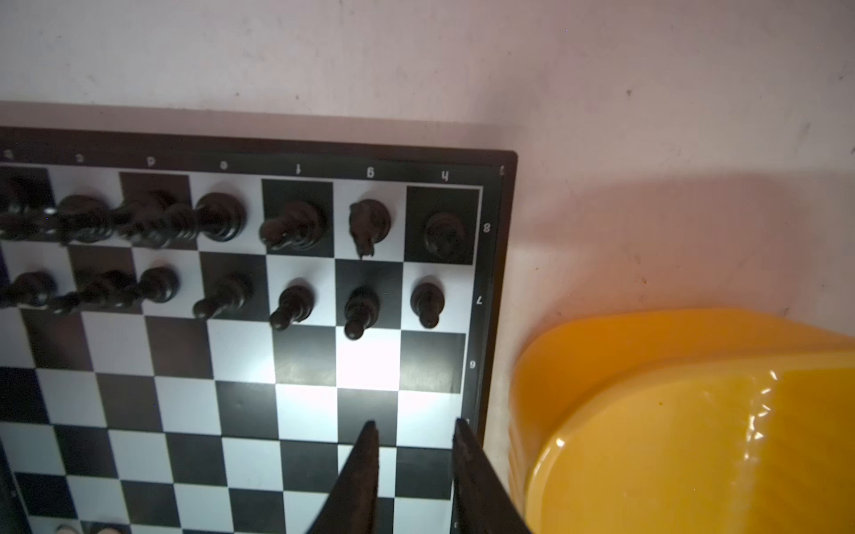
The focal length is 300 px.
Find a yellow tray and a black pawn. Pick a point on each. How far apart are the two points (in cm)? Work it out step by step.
Yellow tray: pixel (684, 416), depth ≈ 16.6 cm
Black pawn: pixel (363, 303), depth ≈ 13.6 cm
Difference in the image plane ≈ 18.4 cm
Depth difference = 16.6 - 13.6 = 3.0 cm
Distance = √(difference in the image plane² + depth difference²) = √(18.4² + 3.0²) = 18.6 cm
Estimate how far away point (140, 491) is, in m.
0.174
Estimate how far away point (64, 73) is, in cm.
13.8
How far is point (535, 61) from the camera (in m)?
0.131
